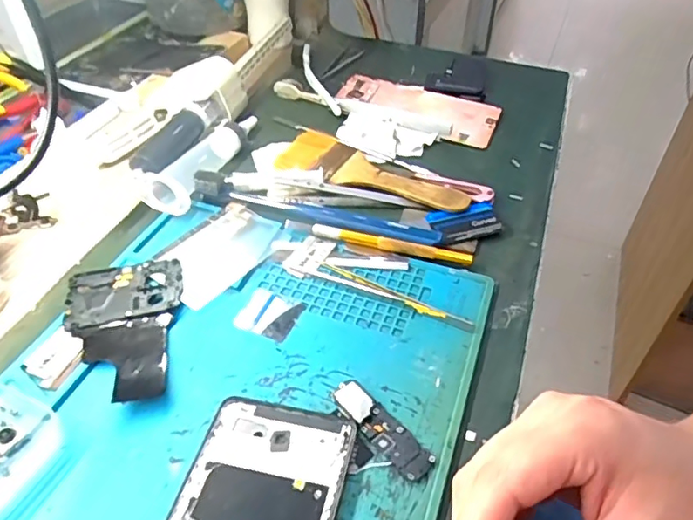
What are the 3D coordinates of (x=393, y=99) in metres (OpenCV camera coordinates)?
(0.048, -0.161, 0.552)

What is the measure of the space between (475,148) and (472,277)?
0.556 ft

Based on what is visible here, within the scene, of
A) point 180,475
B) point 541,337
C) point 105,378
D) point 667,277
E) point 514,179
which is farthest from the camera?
point 541,337

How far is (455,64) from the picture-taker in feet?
1.936

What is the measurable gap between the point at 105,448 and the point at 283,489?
0.315ft

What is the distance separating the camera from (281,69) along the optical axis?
2.003ft

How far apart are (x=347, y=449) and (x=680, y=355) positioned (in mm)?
995

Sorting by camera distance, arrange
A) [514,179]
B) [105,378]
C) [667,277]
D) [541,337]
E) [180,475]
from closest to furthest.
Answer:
[180,475] < [105,378] < [514,179] < [667,277] < [541,337]

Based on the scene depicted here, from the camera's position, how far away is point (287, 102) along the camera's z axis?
546 mm

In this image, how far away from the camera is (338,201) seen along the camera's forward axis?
1.430ft

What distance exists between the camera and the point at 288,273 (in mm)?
380

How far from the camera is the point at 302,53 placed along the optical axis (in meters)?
0.598

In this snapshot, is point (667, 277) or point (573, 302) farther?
point (573, 302)

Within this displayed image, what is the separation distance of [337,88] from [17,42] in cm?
30.1

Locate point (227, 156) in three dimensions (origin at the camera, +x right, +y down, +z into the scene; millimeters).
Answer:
(-100, -87, 475)

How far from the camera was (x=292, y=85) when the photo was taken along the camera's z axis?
55.0 cm

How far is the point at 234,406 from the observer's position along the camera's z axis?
0.301m

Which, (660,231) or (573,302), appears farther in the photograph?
(573,302)

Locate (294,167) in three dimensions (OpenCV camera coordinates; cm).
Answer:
(-4.2, -7.6, 45.8)

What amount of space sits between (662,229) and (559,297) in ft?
1.299

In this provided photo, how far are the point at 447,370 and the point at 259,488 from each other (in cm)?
12.2

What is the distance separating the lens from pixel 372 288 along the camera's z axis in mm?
363

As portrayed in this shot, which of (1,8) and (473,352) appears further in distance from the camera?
(1,8)
